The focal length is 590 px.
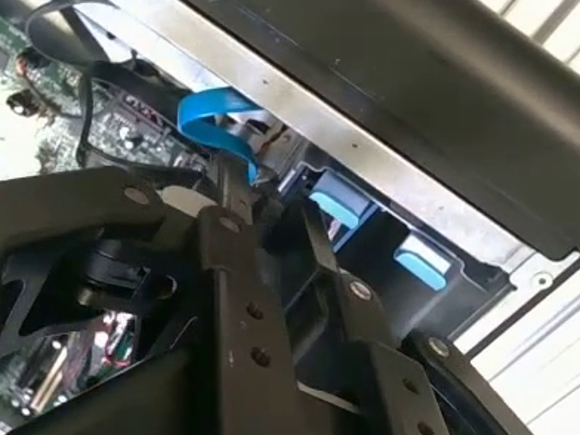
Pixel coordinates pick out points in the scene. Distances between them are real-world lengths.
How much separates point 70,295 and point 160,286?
0.057ft

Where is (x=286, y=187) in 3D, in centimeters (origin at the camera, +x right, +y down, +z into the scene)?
(-0.1, -0.9, 17.6)

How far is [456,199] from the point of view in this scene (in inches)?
6.02

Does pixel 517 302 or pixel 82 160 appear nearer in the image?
pixel 517 302

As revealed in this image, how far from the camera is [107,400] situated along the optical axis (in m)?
0.073

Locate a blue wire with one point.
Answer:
(215, 113)

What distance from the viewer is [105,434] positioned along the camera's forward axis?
0.068 metres

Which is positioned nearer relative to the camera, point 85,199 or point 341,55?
point 85,199

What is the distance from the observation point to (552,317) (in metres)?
0.352

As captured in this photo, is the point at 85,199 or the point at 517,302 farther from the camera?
the point at 517,302

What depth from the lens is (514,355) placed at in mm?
369

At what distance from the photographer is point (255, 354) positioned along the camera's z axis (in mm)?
86

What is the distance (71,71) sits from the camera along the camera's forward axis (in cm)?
31.9

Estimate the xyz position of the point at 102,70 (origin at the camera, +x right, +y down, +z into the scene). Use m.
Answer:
(-0.102, -0.081, 0.314)

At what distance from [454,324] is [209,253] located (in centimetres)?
10.3

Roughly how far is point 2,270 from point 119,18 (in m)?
0.165

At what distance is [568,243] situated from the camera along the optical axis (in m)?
0.152
